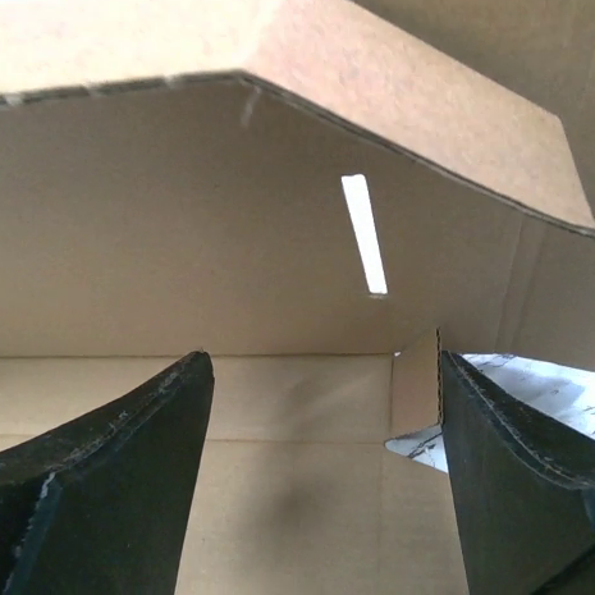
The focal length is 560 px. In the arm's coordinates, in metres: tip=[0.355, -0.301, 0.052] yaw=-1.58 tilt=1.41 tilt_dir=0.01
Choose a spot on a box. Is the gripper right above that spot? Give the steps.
Box: at (111, 169)
Spot straight below the gripper: (322, 364)
Error right in the image ≈ -0.027 m
Error up in the image ≈ 0.011 m
Image right, in the arm's axes = (cos(yaw), sin(yaw)) = (cos(-1.58), sin(-1.58)) = (-0.009, -1.000)
Image up, in the arm's axes = (-sin(yaw), cos(yaw)) = (1.000, -0.009)
Move = error right * image right + error up * image up = -0.027 * (-0.009, -1.000) + 0.011 * (1.000, -0.009) = (0.011, 0.027) m
Goal = tip + move = (0.355, -0.301) + (0.011, 0.027) = (0.366, -0.274) m
Length of the move = sqrt(0.011^2 + 0.027^2) = 0.029 m
Lined up (within 0.02 m)? 0.029 >= 0.02, so no
